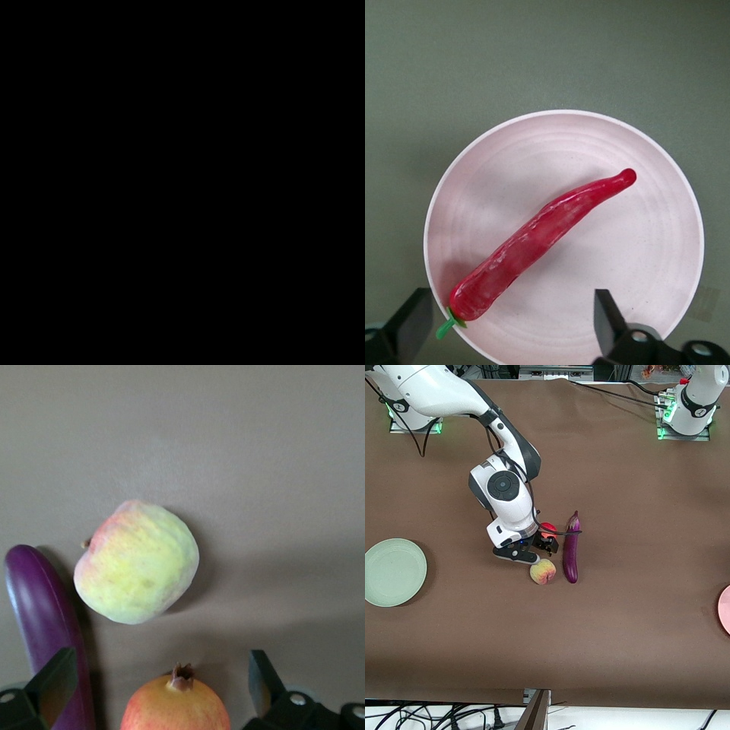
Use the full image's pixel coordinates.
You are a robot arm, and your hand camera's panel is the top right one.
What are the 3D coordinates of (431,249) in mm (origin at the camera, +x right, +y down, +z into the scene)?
(-84, 48, 209)

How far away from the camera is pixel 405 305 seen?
0.126m

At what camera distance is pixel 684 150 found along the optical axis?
0.226m

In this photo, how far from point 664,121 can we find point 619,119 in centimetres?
3.3

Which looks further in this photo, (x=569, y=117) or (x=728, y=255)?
(x=728, y=255)

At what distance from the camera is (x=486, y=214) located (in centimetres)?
22.2

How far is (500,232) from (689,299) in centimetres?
14.4

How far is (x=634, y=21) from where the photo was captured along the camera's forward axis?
0.216 m

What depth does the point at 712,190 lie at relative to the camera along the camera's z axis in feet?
0.752

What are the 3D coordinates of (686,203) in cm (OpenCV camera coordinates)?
(9.7, 1.5, 20.9)

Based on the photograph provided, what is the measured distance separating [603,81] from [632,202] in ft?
0.300

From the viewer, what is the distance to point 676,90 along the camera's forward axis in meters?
0.221

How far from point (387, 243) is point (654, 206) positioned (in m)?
0.212

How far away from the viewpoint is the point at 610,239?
226 millimetres

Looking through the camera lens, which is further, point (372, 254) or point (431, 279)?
point (372, 254)

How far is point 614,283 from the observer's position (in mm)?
229

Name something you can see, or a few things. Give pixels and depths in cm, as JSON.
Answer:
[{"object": "red chili pepper", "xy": [537, 239], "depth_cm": 20.4}]
